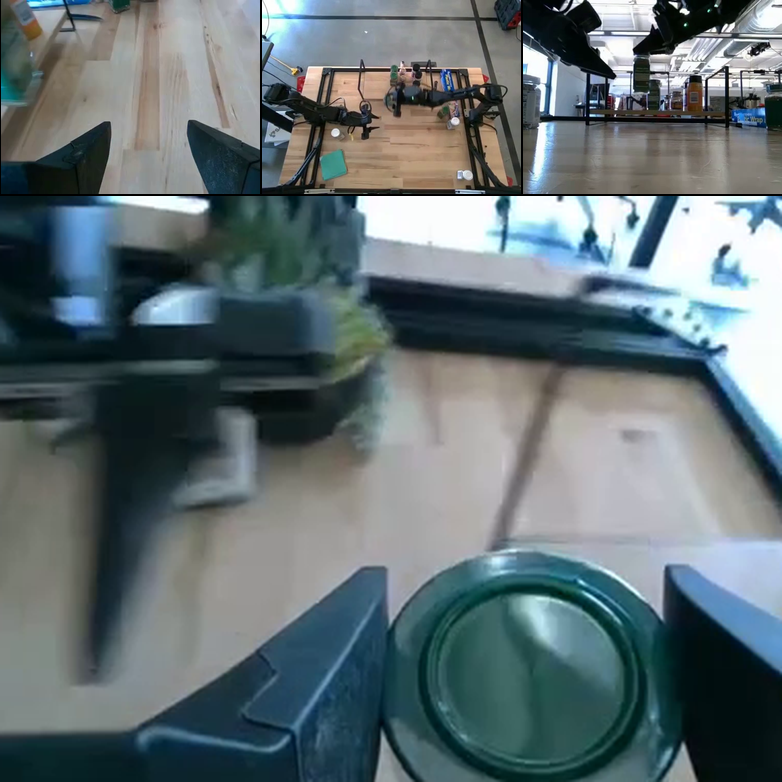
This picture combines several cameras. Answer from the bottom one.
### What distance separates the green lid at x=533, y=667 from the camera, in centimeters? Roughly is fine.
Maybe 9 cm.

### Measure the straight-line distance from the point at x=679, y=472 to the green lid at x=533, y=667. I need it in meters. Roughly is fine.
Close to 0.40 m.

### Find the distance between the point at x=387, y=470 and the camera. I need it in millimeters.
Somewhere near 406 mm.

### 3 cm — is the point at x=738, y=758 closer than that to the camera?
No

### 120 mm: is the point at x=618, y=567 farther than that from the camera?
Yes

